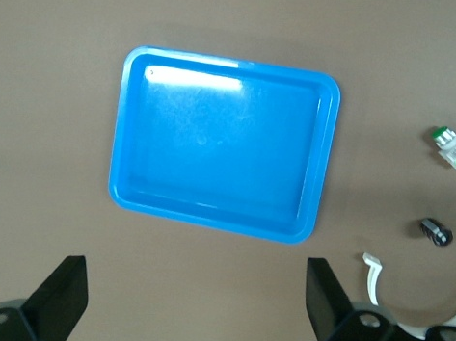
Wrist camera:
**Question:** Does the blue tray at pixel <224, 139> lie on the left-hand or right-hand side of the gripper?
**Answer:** right

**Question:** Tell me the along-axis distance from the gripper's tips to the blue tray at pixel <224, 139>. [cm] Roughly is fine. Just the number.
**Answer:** 44

